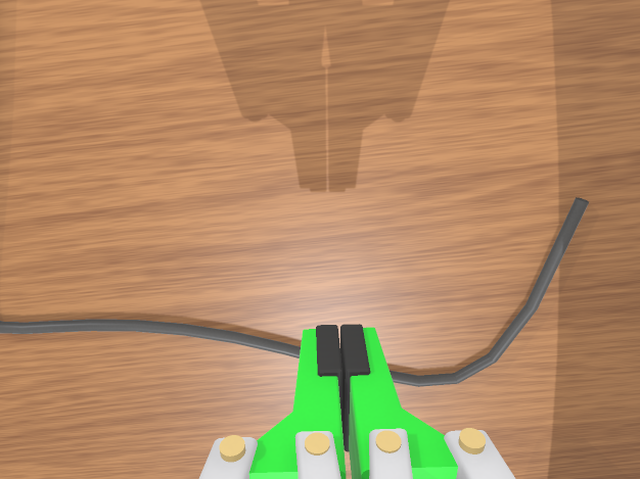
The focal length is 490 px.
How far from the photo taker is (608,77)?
0.15 meters

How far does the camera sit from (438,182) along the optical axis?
164 mm

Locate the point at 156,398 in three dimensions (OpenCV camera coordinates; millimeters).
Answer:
(-66, 65, 200)

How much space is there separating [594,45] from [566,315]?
0.10 m

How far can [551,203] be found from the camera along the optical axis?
16.7 cm

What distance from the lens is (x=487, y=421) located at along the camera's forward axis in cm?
20.7

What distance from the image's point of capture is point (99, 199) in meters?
0.17

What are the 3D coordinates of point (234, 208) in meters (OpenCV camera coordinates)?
(-0.029, -0.010, 0.167)

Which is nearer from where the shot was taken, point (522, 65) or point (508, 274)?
point (522, 65)

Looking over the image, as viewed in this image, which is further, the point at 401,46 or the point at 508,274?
the point at 508,274

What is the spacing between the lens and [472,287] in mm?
180

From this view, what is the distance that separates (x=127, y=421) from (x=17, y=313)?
6.2 cm

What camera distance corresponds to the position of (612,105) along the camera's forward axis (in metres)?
0.15

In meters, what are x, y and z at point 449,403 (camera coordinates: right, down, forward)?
(0.053, 0.068, 0.203)

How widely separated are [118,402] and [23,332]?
1.84 inches

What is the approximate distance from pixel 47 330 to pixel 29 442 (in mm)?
65

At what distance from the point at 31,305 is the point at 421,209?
147 mm

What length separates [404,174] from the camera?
0.16 metres

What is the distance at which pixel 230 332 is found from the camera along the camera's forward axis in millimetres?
184
